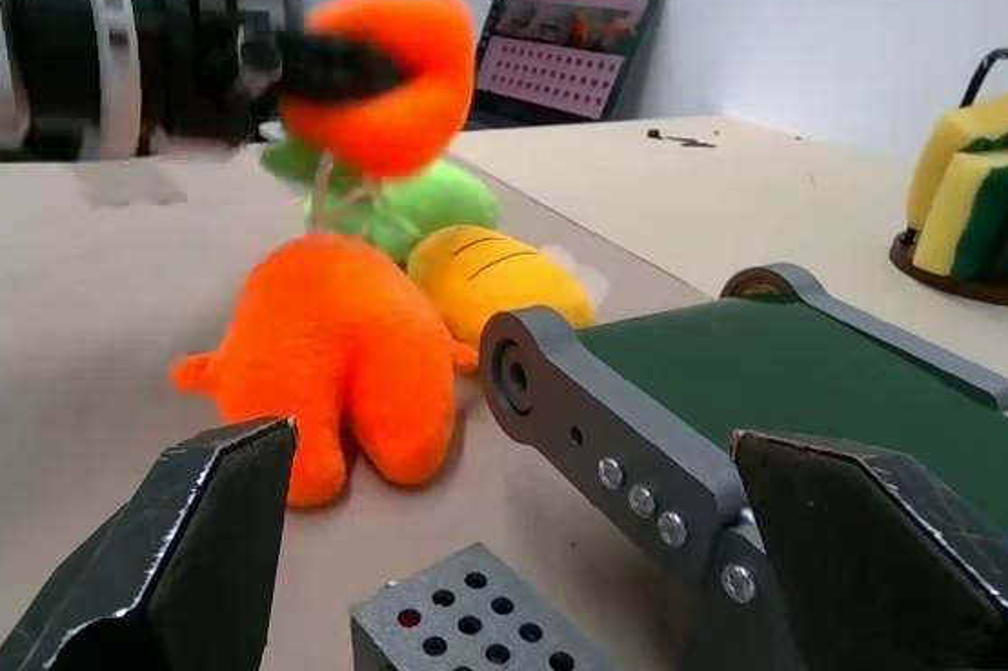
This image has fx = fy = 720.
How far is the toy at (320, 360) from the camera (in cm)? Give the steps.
True size ≈ 10.3 cm
Edge pixels: (246, 282), (431, 478)
Apparent size = √((431 − 246)² + (478 − 282)²) = 270 px
Depth = focal length × true size ÷ apparent size = 720 × 10.3 ÷ 270 = 27.5 cm
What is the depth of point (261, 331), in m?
0.255
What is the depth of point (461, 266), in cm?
31.7
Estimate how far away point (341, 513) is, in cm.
24.0
